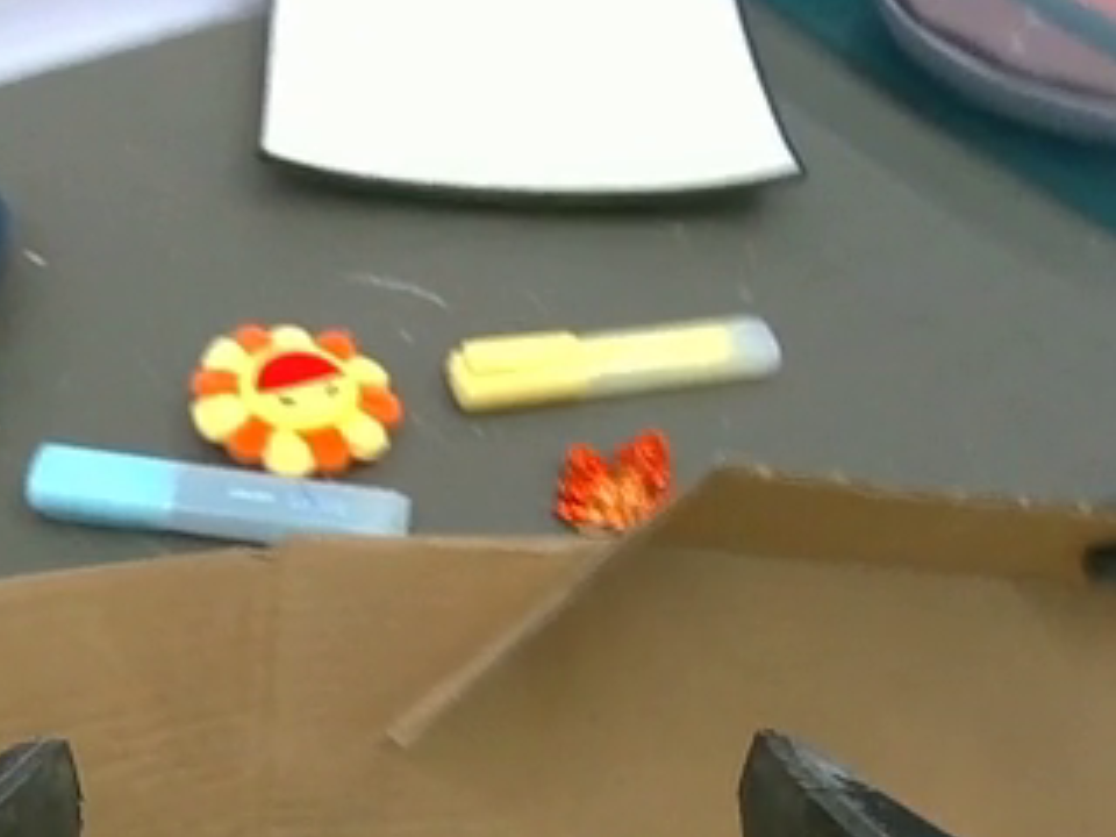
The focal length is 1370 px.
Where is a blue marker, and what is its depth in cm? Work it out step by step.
Pixel: (92, 489)
Edge pixels: (30, 478), (407, 526)
Span in pixels = sqrt((407 - 30)^2 + (526 - 478)^2) = 380 px
True span: about 11.6 cm
Distance from the camera = focal length * true span / span in pixels = 1370 * 11.6 / 380 = 41.8 cm
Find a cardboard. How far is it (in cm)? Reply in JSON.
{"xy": [357, 751], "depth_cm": 23.2}
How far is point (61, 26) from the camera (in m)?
0.606
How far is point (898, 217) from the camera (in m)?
0.555
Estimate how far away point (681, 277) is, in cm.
52.2
